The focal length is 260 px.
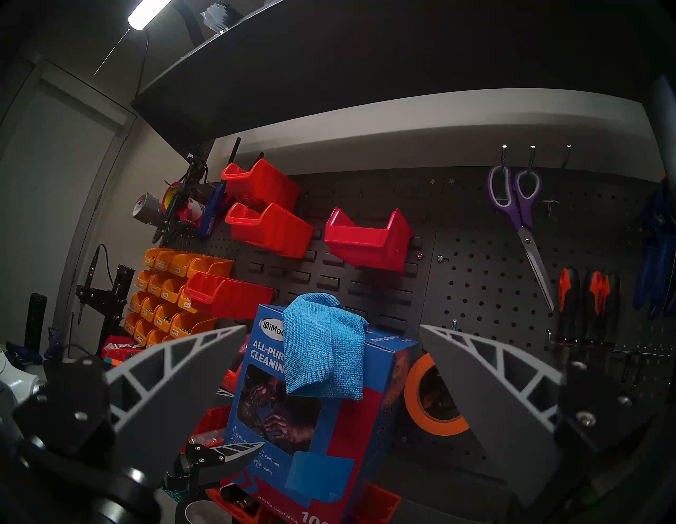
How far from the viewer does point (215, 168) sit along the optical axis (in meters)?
1.079

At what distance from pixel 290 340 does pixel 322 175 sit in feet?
1.489

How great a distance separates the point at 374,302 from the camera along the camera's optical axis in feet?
1.543

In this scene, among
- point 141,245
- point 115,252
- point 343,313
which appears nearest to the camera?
point 343,313

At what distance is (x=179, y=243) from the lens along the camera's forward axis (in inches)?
33.75

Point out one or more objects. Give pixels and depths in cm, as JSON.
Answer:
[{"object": "orange tape roll", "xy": [431, 398], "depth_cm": 35.8}]

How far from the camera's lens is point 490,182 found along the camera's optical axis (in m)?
0.339

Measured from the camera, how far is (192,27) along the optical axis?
819 millimetres

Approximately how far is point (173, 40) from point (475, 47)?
1755 millimetres

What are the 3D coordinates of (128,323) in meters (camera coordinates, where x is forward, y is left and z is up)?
(0.750, 0.668, -0.207)

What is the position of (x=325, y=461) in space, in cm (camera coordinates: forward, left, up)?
(24.5, 0.8, -21.0)

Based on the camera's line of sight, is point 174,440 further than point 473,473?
No

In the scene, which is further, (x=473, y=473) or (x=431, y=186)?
(x=431, y=186)

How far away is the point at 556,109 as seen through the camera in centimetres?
49.2

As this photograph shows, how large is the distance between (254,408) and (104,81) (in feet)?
8.908

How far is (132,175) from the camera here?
1721 mm

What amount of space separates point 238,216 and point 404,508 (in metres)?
0.573

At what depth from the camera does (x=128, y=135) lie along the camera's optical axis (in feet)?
6.254
